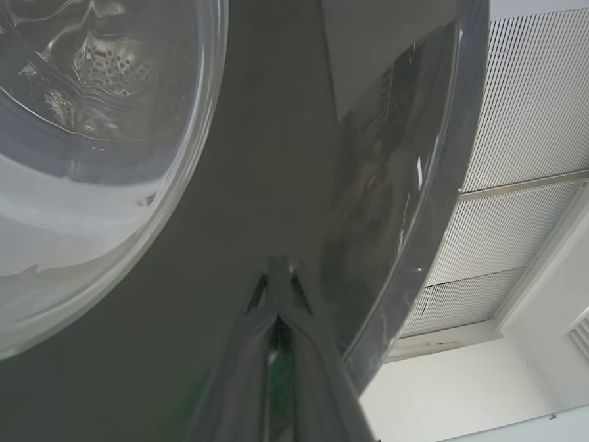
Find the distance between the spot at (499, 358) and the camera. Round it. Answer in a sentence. The camera is separated from the spot at (499, 358) by 104 in.
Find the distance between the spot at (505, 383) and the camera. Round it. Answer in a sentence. The camera is separated from the spot at (505, 383) by 97 in.
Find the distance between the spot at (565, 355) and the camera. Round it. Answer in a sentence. The camera is separated from the spot at (565, 355) by 92 in.
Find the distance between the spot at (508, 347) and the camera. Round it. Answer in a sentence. The camera is separated from the spot at (508, 347) by 107 in.
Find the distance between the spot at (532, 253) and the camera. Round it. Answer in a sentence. The camera is separated from the spot at (532, 253) by 93 in.
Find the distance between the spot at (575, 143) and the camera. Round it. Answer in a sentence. The camera is separated from the spot at (575, 143) by 68 in.
